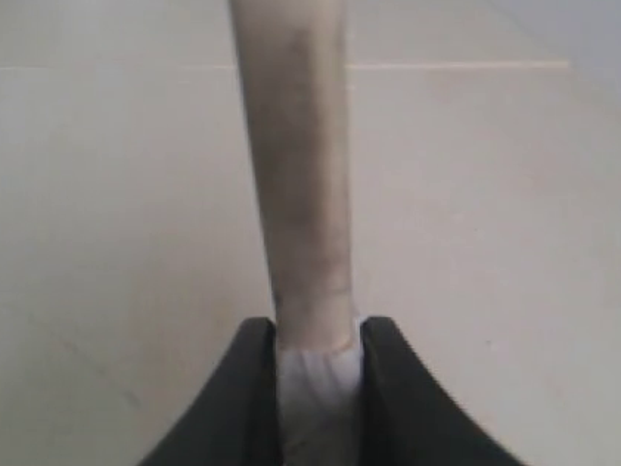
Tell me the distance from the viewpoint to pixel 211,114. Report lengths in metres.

0.494m

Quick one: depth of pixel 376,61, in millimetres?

594mm

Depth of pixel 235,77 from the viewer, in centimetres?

54.5cm

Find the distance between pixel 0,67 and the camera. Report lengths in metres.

0.525m

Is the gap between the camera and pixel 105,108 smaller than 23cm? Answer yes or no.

no

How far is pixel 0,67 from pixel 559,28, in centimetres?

45.6cm

